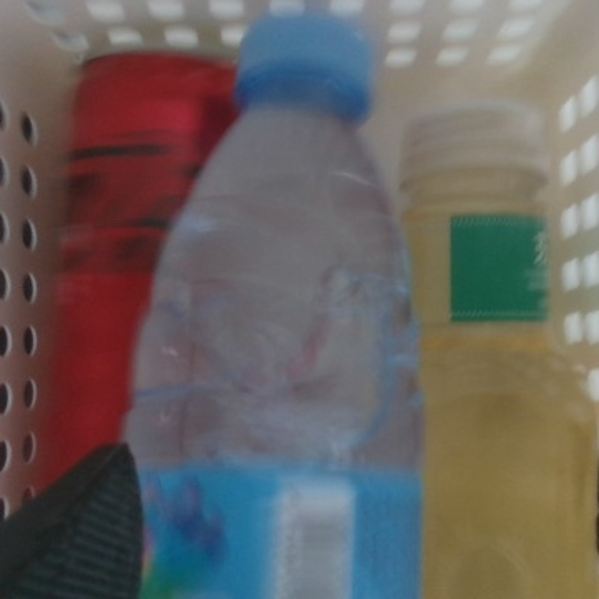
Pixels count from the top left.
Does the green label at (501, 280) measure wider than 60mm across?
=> No.
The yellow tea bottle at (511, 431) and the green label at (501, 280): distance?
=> 38mm.
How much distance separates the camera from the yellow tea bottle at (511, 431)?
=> 185mm.
